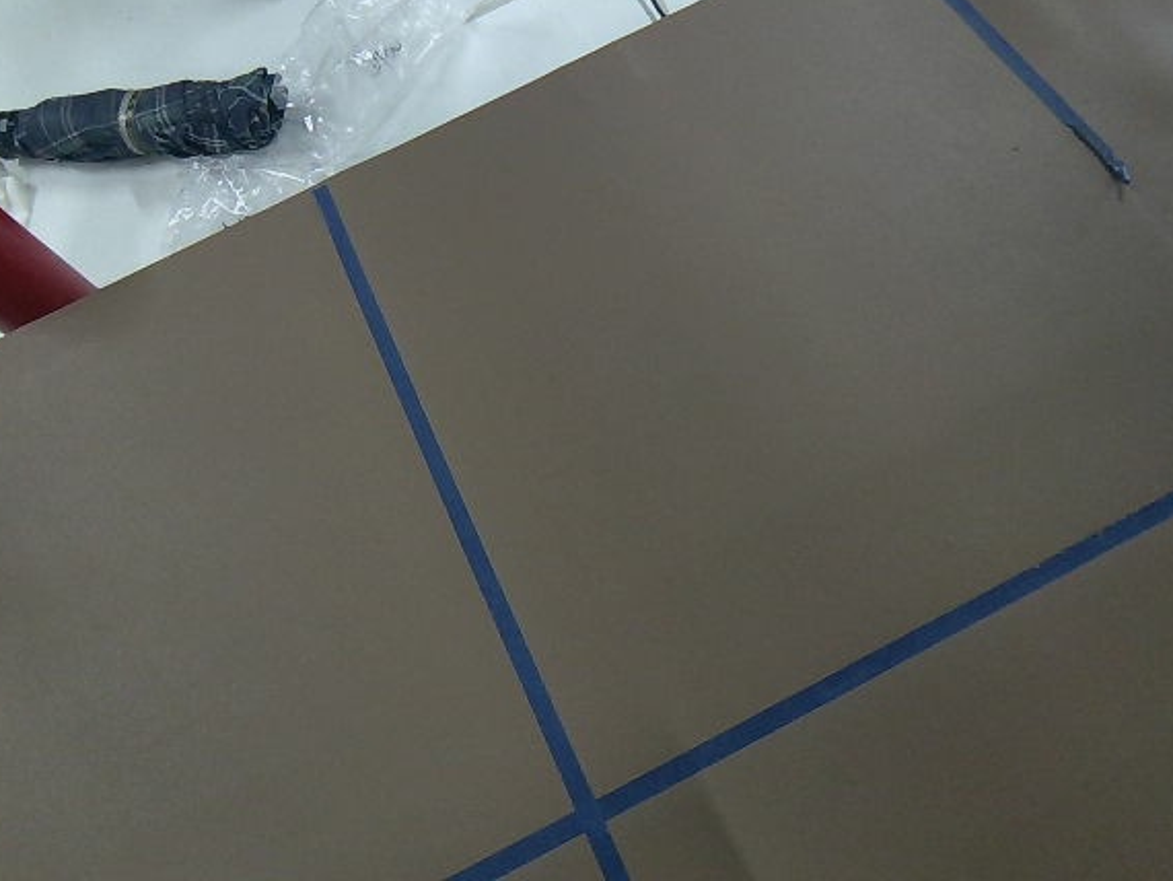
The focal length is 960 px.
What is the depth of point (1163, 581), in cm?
43.1
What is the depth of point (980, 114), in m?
0.545
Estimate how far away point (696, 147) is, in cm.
56.4
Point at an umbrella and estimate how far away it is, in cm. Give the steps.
Pixel: (180, 118)
Endpoints: (131, 90), (140, 156)
Size in the image = √((140 - 131)² + (156 - 90)²) = 67 px
Physical size ≈ 4.9 cm
Depth = focal length × physical size / size in the image = 960 × 4.9 / 67 = 70.2 cm
